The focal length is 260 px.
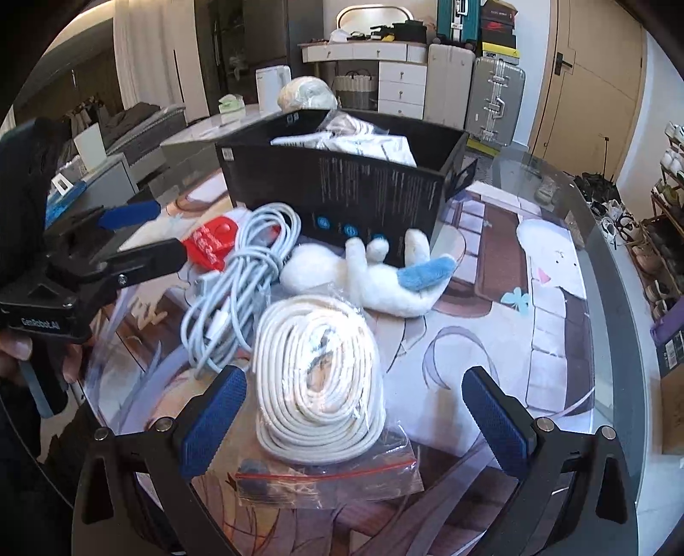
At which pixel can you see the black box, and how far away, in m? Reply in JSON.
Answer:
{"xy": [342, 188], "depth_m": 0.148}

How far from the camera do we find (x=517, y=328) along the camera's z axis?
146mm

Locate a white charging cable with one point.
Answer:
[240, 291]

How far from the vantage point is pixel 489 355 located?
0.14m

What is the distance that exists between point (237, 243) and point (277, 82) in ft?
3.87

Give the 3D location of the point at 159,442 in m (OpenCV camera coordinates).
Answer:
(-0.058, 0.043, 0.052)

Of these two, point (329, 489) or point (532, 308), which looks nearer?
point (329, 489)

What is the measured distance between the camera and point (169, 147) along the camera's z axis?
862 mm

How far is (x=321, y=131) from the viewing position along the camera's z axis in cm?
20.6

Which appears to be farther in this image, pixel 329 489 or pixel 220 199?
pixel 220 199

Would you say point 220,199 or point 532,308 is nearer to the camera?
point 532,308

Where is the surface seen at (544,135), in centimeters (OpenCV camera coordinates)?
(158.0, -134.1, 144.1)

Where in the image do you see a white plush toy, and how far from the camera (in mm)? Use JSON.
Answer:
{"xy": [376, 278], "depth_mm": 138}

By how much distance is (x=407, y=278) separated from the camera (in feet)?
0.46

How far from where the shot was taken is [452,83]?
1.21 metres

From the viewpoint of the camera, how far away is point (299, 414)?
100mm

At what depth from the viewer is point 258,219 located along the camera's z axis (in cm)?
16.6

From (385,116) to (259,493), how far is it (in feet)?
0.94

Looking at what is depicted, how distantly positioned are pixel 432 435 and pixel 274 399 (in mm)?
75

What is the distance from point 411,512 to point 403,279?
0.390ft
